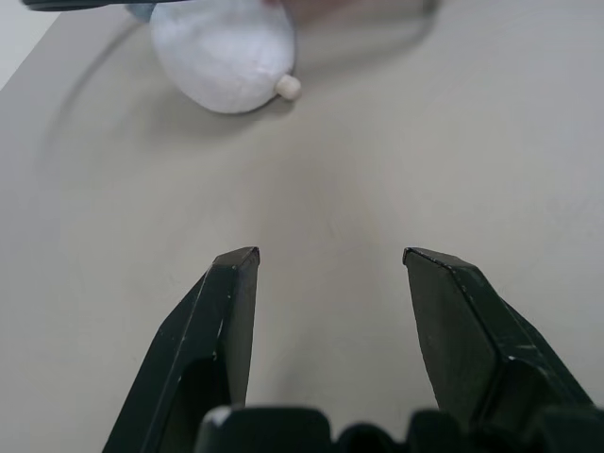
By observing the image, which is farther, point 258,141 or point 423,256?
point 258,141

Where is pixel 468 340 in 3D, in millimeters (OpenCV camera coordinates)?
(30, 20, 67)

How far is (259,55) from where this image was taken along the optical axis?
0.20 meters

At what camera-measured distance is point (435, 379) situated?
8.1 cm

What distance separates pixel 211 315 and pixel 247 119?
0.610ft

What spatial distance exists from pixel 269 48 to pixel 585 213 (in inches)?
6.79

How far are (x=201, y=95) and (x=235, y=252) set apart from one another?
0.498 ft

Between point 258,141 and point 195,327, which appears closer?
point 195,327

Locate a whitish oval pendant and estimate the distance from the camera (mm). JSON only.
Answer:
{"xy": [226, 47], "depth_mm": 198}

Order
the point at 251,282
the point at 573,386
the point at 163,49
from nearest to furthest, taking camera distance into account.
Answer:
the point at 573,386, the point at 251,282, the point at 163,49

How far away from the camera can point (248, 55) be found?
7.95 inches

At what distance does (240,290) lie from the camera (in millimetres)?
73

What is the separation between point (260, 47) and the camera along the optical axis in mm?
203

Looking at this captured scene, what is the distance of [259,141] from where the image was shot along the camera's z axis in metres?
0.22

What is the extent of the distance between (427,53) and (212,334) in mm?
203

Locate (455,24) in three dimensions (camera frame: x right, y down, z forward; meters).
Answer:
(0.086, -0.116, 0.207)

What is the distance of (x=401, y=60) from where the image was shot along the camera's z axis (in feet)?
0.69

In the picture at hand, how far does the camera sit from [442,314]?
7.8 centimetres
